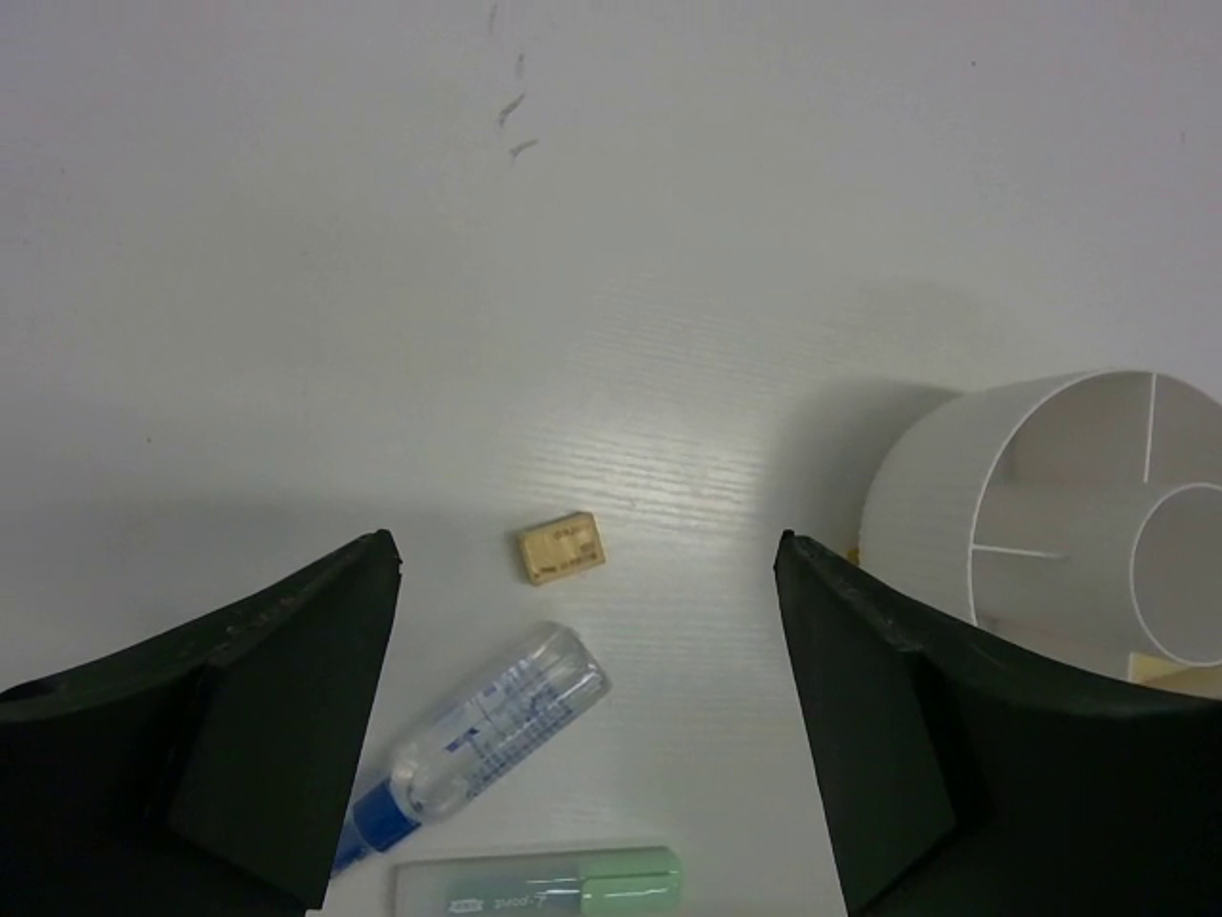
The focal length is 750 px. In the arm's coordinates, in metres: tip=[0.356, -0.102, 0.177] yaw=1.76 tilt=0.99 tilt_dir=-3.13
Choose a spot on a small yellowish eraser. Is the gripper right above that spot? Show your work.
Small yellowish eraser: at (566, 545)
Spot straight below the gripper: (500, 541)
Gap right in the image ~ 0.026 m
Gap up in the image ~ -0.002 m
Image right, in the arm's axes = (cos(yaw), sin(yaw)) = (cos(1.76), sin(1.76)) = (-0.188, 0.982)
Image up, in the arm's axes = (-sin(yaw), cos(yaw)) = (-0.982, -0.188)
Move = gap right * image right + gap up * image up = 0.026 * (-0.188, 0.982) + (-0.002) * (-0.982, -0.188) = (-0.003, 0.026) m
Goal = tip + move = (0.356, -0.102) + (-0.003, 0.026) = (0.353, -0.076) m
Length of the move = sqrt((-0.003)**2 + 0.026**2) = 0.026 m
Lined up (within 0.02 m)? 0.026 >= 0.02, so no
